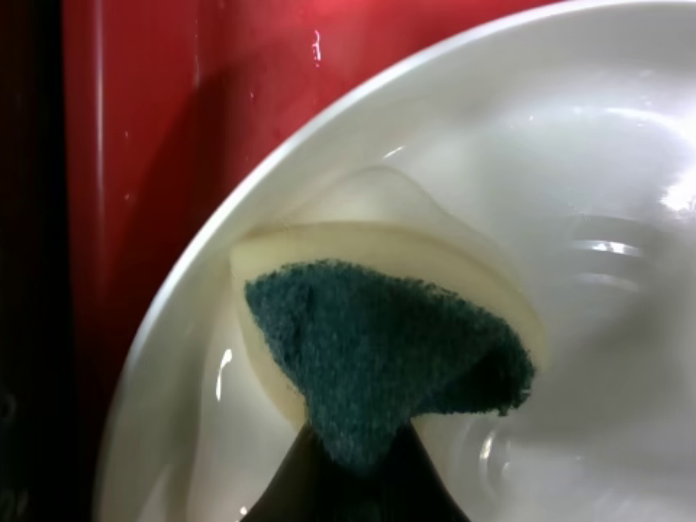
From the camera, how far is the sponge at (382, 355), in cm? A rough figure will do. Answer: 9 centimeters
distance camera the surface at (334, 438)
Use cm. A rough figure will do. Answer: 9 centimeters
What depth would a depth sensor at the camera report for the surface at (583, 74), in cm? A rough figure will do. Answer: 10 centimeters
